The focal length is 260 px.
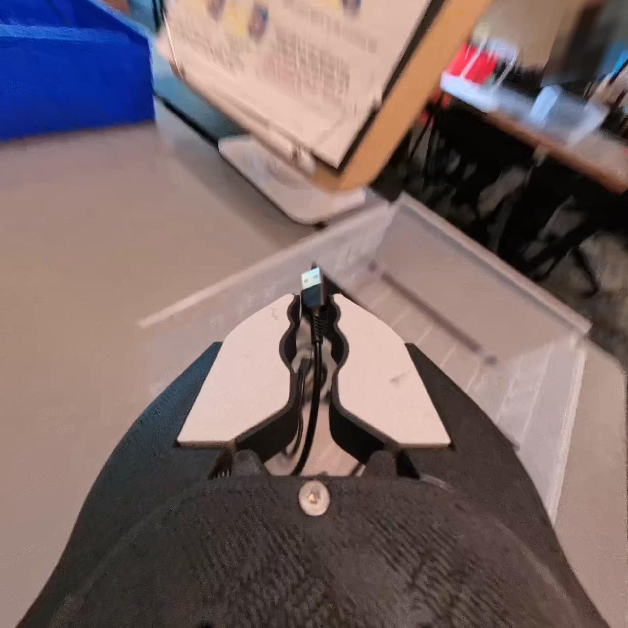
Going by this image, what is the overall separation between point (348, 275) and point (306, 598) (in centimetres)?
29.6

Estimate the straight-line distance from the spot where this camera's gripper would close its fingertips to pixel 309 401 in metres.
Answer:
0.121

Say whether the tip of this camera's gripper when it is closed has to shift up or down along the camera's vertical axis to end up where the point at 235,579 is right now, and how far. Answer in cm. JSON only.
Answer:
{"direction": "down", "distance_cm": 4.9}

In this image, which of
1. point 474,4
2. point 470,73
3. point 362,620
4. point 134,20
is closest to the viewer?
point 362,620

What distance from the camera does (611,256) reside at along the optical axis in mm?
2273

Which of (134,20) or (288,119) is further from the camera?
(134,20)

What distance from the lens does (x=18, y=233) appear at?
0.848 ft

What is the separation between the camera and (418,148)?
231.8cm

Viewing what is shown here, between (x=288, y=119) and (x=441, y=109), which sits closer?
(x=288, y=119)

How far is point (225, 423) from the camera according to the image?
0.067m

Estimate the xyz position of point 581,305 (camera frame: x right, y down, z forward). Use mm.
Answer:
(1750, -59, 1725)

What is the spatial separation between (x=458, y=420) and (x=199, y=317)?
145 mm

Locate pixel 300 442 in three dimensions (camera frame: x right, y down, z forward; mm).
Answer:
(-11, 105, 216)

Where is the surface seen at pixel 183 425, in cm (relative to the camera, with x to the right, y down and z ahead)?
(-3.3, 2.8, 6.7)

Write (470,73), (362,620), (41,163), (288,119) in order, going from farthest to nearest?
(470,73) → (41,163) → (288,119) → (362,620)

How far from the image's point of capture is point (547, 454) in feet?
0.513

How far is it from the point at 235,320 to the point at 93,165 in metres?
0.333

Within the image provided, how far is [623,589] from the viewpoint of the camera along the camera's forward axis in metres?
0.215

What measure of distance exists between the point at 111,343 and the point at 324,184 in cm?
25.5

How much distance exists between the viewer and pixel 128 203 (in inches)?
12.50

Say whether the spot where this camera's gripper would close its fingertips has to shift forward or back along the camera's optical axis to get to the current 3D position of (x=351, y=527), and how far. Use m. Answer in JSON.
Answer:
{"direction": "back", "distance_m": 0.099}

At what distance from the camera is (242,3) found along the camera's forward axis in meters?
0.278

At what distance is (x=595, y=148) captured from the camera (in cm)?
115.2

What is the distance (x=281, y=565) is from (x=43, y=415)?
0.236 m

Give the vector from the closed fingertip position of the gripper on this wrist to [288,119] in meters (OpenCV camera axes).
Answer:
(-0.027, -0.198, 0.135)

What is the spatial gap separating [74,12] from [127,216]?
1.354 ft

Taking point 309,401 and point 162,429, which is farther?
point 309,401
